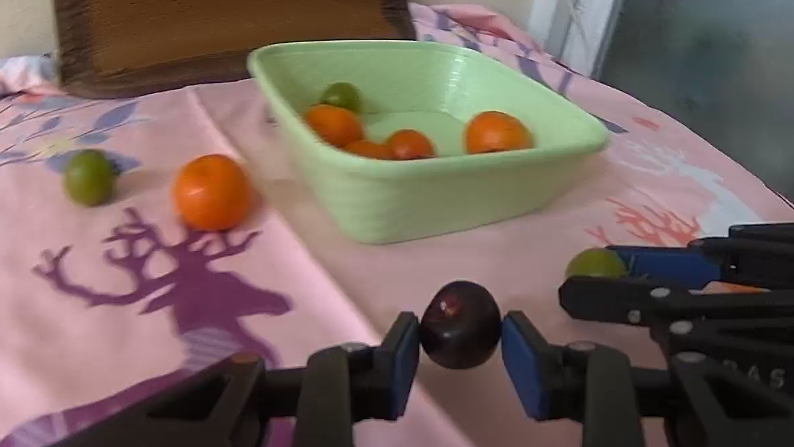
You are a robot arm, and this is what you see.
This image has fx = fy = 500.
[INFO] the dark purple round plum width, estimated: 23 mm
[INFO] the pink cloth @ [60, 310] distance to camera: 141 mm
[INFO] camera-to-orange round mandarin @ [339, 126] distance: 244 mm
